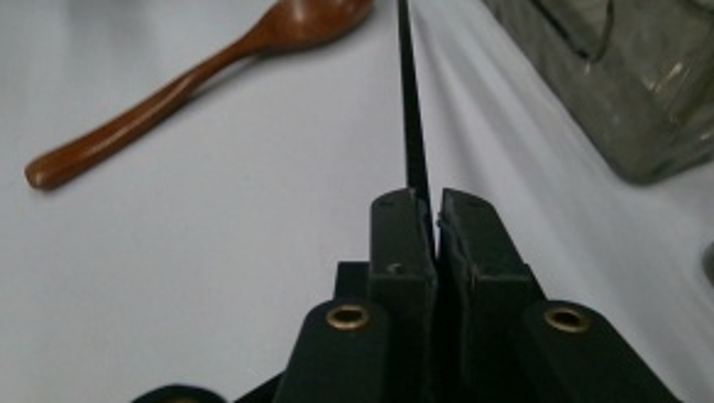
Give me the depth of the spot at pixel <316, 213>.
20.2cm
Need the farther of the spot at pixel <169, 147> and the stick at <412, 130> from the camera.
the spot at pixel <169, 147>
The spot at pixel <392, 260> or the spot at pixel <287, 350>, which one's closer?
the spot at pixel <392, 260>
